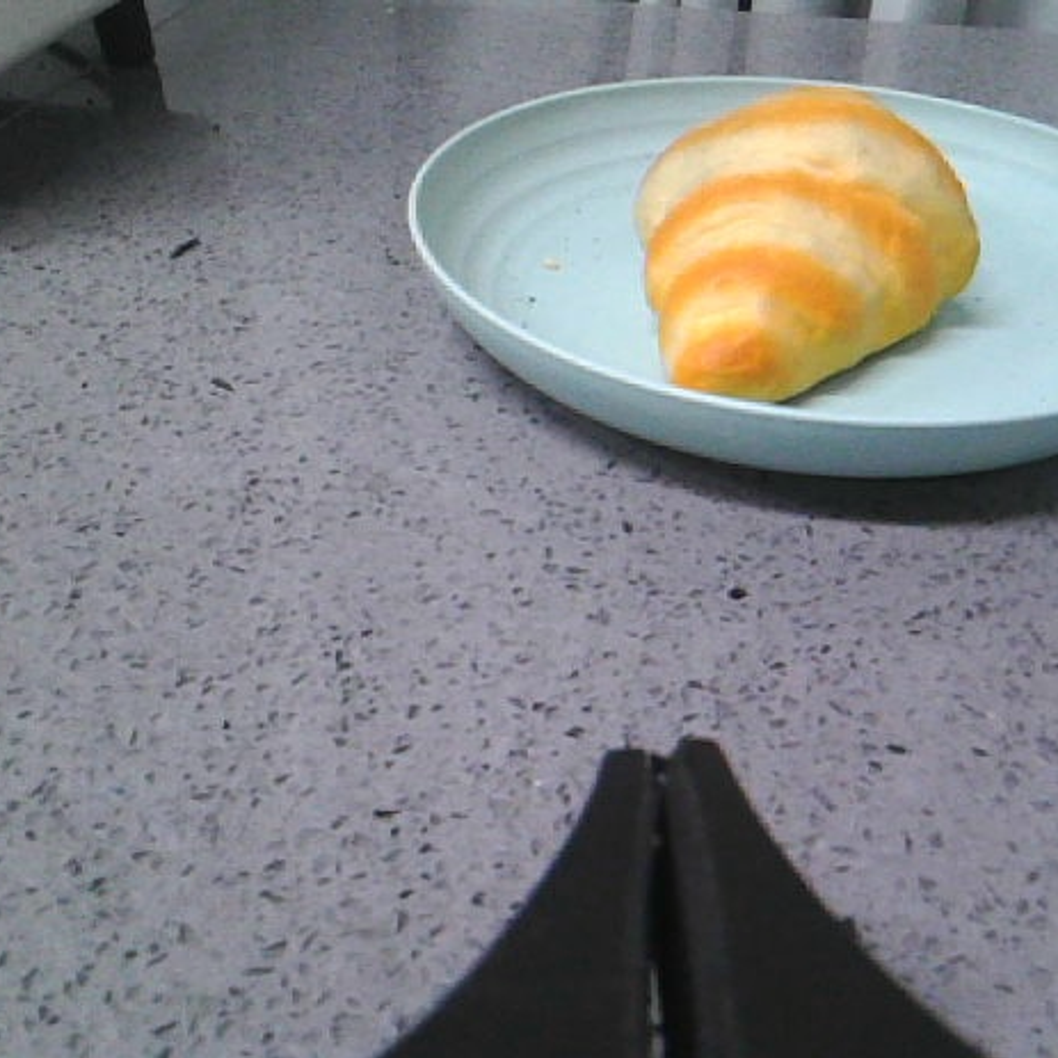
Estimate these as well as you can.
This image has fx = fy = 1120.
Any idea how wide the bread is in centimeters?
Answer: roughly 7.6 centimeters
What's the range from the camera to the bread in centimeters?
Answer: The depth is 24.8 centimeters.
